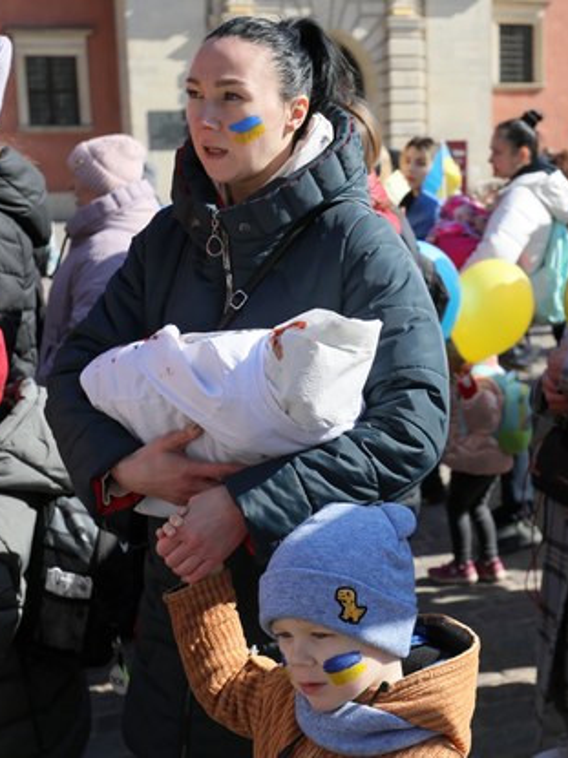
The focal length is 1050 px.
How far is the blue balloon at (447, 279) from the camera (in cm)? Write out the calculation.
Edge pixels: (420, 241), (449, 338)
Real size ≈ 39.6 cm
Size in the image = √((449 - 420)² + (338 - 241)²) = 101 px
Depth = focal length × real size / size in the image = 1050 × 39.6 / 101 = 411.7 cm
